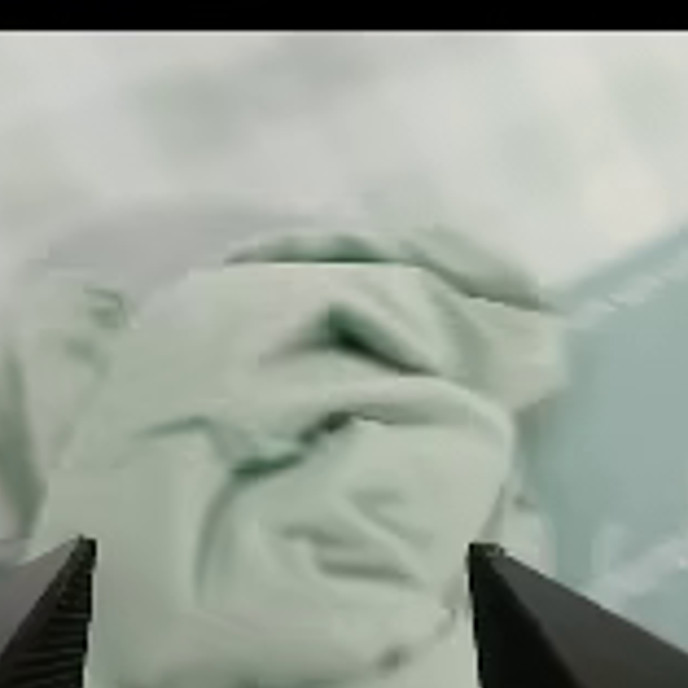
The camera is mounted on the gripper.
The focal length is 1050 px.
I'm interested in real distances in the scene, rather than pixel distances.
Q1. Next, the distance between the point at x=216, y=260 and the point at x=510, y=348.
A1. 5.9 in

Q2. Next, the distance between the point at x=177, y=195 and the point at x=554, y=212.
A2. 7.5 in

Q3. Next, the distance between the point at x=668, y=374 and the point at x=155, y=76.
A3. 11.5 in

Q4. Could you check which is nearer to the camera, the point at x=633, y=238 or the point at x=155, y=76?
A4. The point at x=155, y=76

Q5. Note to self: check how much farther the point at x=554, y=212 is from the camera than the point at x=177, y=195.
A5. 2.8 in

Q6. Can you tell me which is farther away, the point at x=216, y=260 or the point at x=668, y=374?
A6. The point at x=668, y=374

Q7. Depth to the point at x=510, y=348, please.
A7. 20.1 in

